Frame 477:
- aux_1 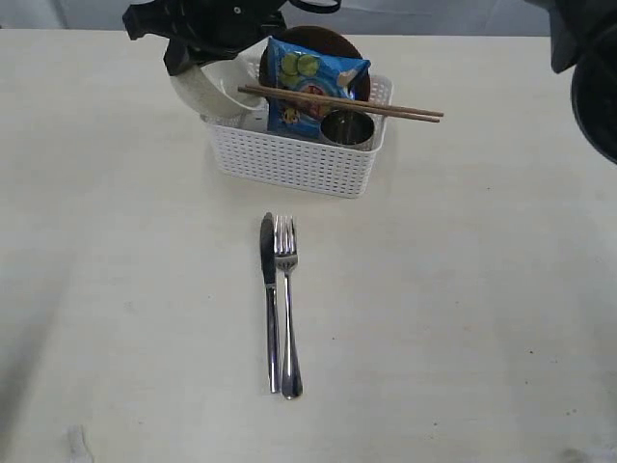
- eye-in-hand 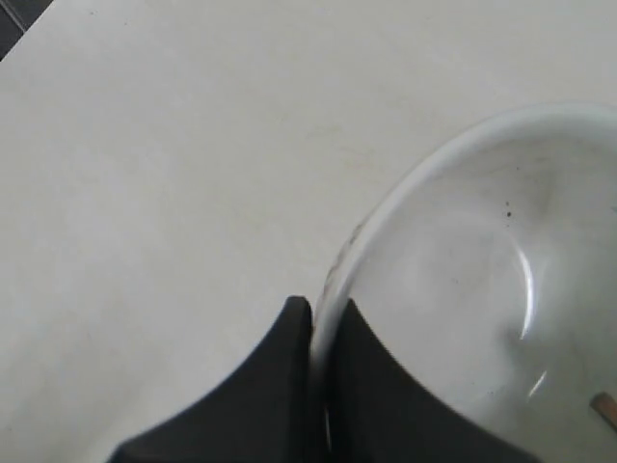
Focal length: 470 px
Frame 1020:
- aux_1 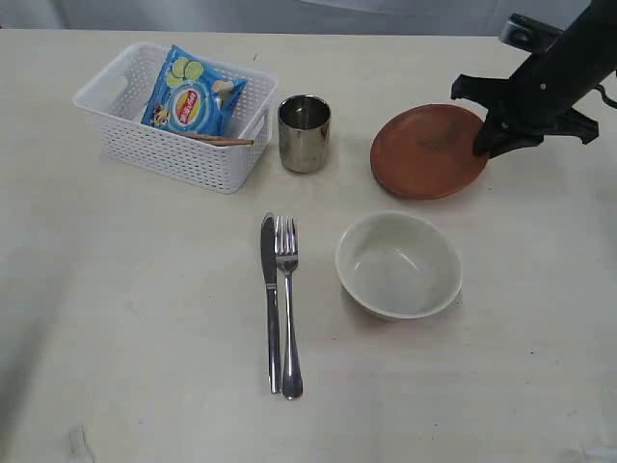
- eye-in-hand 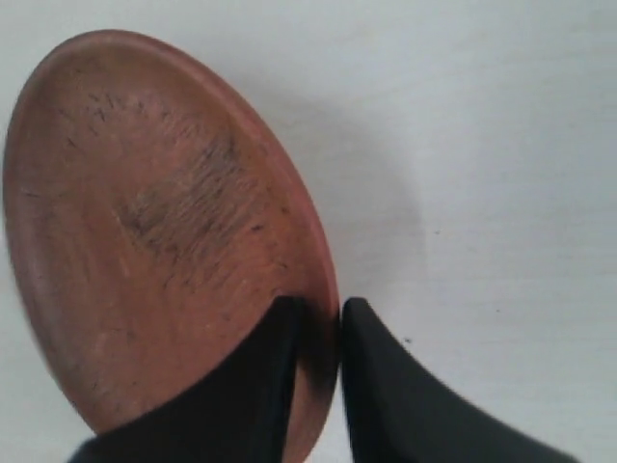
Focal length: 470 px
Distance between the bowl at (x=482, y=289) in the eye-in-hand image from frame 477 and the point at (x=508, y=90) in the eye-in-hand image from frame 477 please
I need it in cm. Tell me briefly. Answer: It comes to 18.3 cm.
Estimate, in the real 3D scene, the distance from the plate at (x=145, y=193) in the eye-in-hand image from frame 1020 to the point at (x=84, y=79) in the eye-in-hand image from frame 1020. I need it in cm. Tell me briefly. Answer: It's about 3.9 cm.
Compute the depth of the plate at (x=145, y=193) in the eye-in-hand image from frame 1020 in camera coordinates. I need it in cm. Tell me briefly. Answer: Estimated at 14.7 cm.
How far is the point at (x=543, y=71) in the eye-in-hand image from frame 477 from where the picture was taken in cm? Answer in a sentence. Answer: The point at (x=543, y=71) in the eye-in-hand image from frame 477 sits about 28.8 cm away.
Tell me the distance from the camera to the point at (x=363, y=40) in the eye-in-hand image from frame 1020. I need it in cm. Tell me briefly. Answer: 15.3 cm or so.
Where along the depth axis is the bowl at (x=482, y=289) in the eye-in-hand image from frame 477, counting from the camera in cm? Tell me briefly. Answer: 15.3 cm, roughly.
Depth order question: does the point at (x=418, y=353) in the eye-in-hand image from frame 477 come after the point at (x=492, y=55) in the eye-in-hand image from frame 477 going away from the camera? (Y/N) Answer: N.
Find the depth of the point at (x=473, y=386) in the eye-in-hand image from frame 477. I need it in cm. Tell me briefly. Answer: 15.1 cm.
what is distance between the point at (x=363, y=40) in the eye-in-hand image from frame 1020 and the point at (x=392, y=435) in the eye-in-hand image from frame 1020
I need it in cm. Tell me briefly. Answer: Roughly 12.5 cm.
